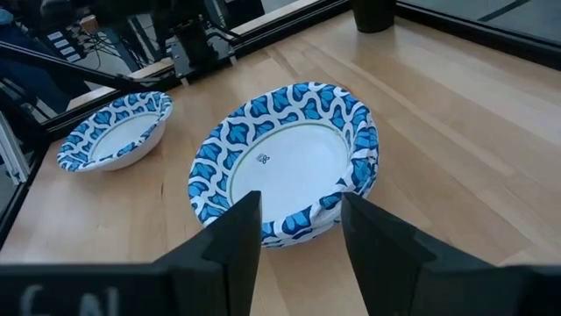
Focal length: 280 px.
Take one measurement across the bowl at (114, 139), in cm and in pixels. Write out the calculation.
Actual size ~ 18.1 cm
Opposite edges: (64, 169), (171, 101)
Apparent size = sqrt((171 - 64)**2 + (169 - 101)**2) = 127 px
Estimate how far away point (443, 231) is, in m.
0.23
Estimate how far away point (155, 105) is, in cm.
50.1
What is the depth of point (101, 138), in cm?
49.9
